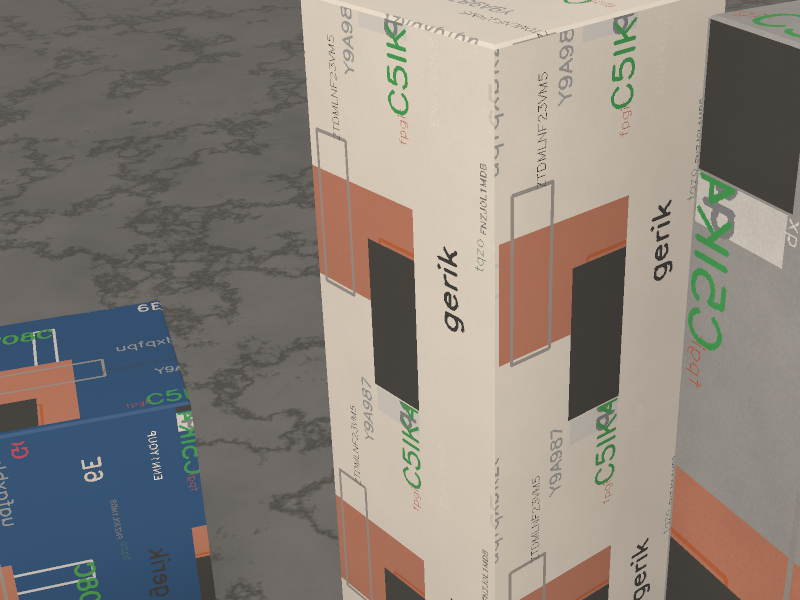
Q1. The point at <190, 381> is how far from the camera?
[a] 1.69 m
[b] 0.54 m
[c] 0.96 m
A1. b

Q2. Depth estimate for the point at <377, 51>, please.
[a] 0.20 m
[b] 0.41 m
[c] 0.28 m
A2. c

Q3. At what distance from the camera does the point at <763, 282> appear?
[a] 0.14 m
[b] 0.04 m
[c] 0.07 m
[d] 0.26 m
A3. d

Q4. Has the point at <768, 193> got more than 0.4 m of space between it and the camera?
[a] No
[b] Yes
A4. a

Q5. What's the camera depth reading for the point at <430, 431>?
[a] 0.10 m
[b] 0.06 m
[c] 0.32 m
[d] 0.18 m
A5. c

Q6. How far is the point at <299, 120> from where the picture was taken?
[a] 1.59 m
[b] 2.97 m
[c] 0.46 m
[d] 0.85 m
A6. d

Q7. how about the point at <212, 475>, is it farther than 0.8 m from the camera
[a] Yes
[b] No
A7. b

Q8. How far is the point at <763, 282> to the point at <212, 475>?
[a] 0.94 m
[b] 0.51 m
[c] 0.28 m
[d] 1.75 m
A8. c

